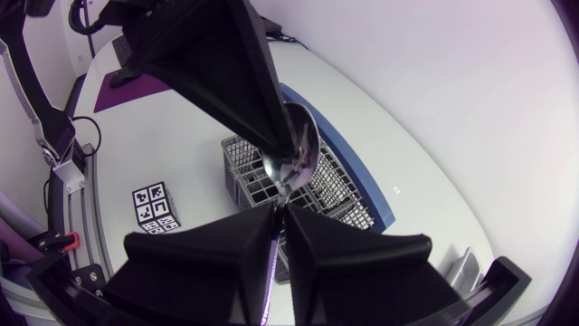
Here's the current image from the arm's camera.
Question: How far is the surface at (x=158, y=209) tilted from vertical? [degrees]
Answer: 88

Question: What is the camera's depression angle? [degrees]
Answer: 51

